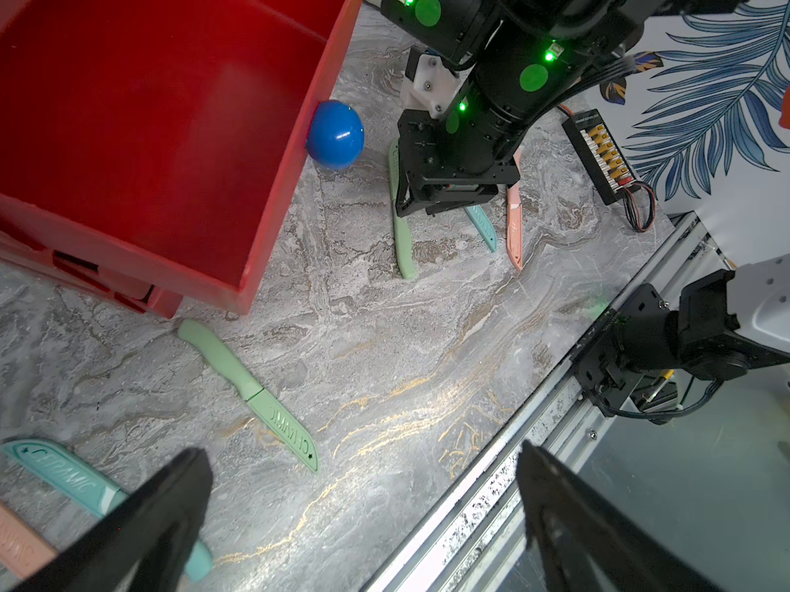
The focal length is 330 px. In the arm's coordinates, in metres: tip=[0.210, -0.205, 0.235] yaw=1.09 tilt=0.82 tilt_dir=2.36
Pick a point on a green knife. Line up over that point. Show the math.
Green knife: at (269, 410)
Where the gripper would land: (290, 417)
Offset right in the picture ~ -0.018 m
Offset up in the picture ~ 0.006 m
Picture right, in the arm's axes = (cos(yaw), sin(yaw)) = (cos(1.09), sin(1.09)) = (0.462, 0.887)
Picture up, in the arm's axes = (-sin(yaw), cos(yaw)) = (-0.887, 0.462)
Move = offset right * picture right + offset up * picture up = -0.018 * (0.462, 0.887) + 0.006 * (-0.887, 0.462) = (-0.014, -0.013) m
New position = tip + move = (0.210, -0.205) + (-0.014, -0.013) = (0.196, -0.218) m
Length of the move = sqrt((-0.014)**2 + (-0.013)**2) = 0.019 m
Lined up before the move (within 0.02 m)? 0.019 < 0.02, so yes
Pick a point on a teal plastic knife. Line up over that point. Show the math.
Teal plastic knife: at (42, 457)
Where the gripper would land: (290, 417)
Offset right in the picture ~ -0.174 m
Offset up in the picture ~ -0.023 m
Picture right, in the arm's axes = (cos(yaw), sin(yaw)) = (cos(1.09), sin(1.09)) = (0.462, 0.887)
Picture up, in the arm's axes = (-sin(yaw), cos(yaw)) = (-0.887, 0.462)
Move = offset right * picture right + offset up * picture up = -0.174 * (0.462, 0.887) + (-0.023) * (-0.887, 0.462) = (-0.060, -0.165) m
New position = tip + move = (0.210, -0.205) + (-0.060, -0.165) = (0.150, -0.370) m
Length of the move = sqrt((-0.060)**2 + (-0.165)**2) = 0.176 m
Lined up before the move (within 0.02 m)? 0.176 >= 0.02, so no
